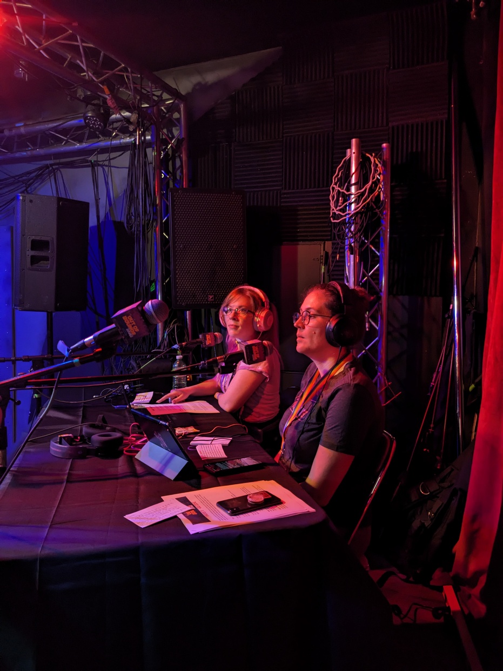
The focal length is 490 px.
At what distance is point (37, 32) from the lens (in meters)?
3.32

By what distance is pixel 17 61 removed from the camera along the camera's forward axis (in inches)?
149

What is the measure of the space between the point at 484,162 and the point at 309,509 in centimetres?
262

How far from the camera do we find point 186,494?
4.83 feet

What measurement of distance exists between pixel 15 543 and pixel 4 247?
452 cm

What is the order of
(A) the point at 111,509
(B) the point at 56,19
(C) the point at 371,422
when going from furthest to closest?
(B) the point at 56,19 > (C) the point at 371,422 > (A) the point at 111,509

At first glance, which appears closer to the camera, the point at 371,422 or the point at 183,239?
the point at 371,422

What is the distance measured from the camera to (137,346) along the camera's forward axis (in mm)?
4645

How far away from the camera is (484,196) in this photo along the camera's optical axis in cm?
322

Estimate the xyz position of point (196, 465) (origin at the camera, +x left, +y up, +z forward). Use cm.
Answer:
(19, -46, 174)

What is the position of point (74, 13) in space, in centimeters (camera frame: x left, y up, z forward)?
(130, 236, 358)

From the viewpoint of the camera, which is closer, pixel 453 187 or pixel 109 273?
pixel 453 187

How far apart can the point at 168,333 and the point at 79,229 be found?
1.20 meters

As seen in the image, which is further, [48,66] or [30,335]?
[30,335]

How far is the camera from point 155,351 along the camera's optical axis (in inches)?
102

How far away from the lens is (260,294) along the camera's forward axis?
2.91 m

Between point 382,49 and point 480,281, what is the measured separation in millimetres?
2011

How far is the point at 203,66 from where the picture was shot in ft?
14.8

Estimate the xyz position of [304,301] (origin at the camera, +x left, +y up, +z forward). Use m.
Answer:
(-0.22, 0.14, 2.07)

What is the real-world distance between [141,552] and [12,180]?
5097 mm

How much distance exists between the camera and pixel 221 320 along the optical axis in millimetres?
3033

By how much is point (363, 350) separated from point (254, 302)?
1.12 metres

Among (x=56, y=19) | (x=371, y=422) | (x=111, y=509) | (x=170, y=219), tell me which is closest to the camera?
(x=111, y=509)
